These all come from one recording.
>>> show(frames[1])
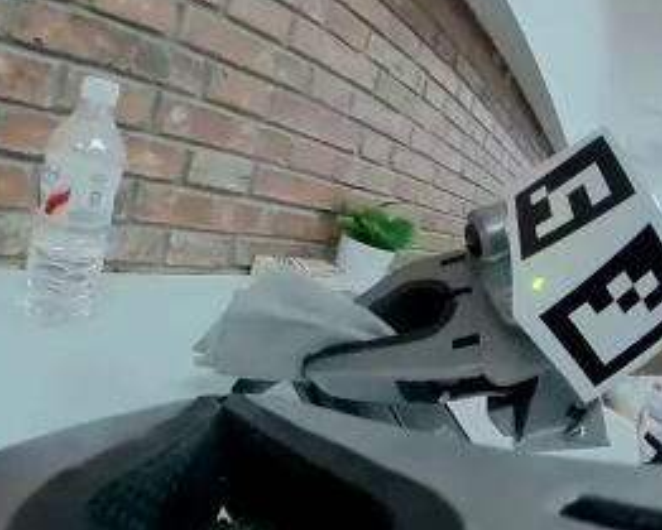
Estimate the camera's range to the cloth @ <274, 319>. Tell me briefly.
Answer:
It's roughly 0.216 metres from the lens.
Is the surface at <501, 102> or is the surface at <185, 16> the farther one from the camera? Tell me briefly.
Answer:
The surface at <501, 102> is the farther one.
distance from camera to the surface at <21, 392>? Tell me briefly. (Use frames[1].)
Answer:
Estimated at 0.207 metres.
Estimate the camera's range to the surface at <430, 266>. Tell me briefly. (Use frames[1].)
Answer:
The camera is 0.242 metres from the surface at <430, 266>.
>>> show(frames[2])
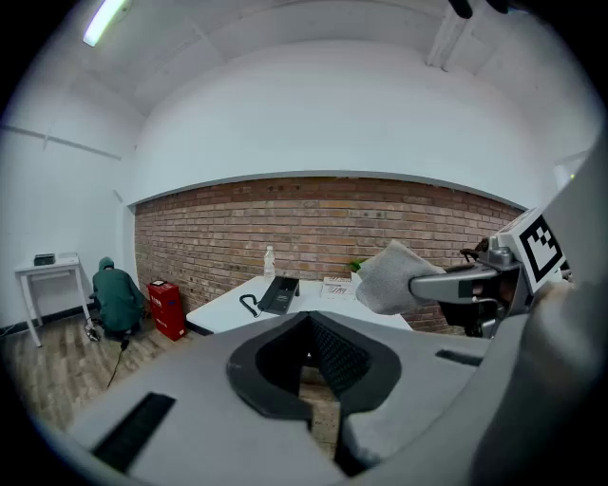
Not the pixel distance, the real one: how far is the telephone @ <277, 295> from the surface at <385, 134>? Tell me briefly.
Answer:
It's about 1.050 metres.
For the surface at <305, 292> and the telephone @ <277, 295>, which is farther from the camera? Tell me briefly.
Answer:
The farther one is the surface at <305, 292>.
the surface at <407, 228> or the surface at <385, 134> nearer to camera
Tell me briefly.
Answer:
The surface at <385, 134> is closer to the camera.
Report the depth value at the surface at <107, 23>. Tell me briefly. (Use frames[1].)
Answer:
Roughly 0.310 metres from the viewpoint.
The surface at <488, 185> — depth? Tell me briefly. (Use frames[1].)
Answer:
That's 1.416 metres.
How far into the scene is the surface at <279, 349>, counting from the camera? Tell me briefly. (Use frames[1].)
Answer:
The depth is 0.228 metres.
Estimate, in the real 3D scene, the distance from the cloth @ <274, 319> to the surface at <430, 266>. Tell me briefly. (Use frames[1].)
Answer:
Just about 0.100 metres.
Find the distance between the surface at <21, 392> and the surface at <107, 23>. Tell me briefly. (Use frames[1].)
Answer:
roughly 0.376 metres
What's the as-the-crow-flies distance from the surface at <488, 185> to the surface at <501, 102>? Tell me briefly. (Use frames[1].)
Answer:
Around 0.302 metres, point to point.
